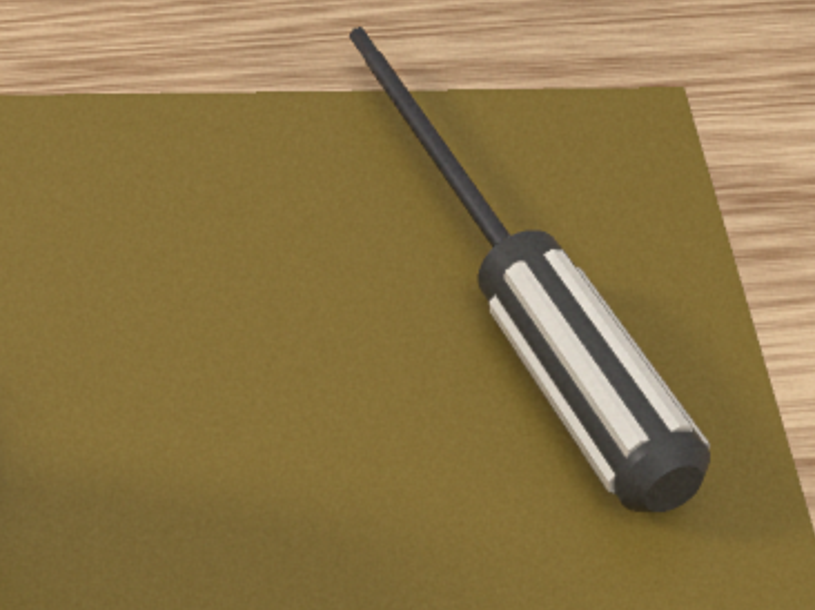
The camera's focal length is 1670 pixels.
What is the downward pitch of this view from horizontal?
roughly 42 degrees

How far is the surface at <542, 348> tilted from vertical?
roughly 22 degrees

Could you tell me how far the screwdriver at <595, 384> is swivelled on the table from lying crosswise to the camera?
roughly 67 degrees

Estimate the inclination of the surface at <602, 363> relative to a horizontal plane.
roughly 7 degrees

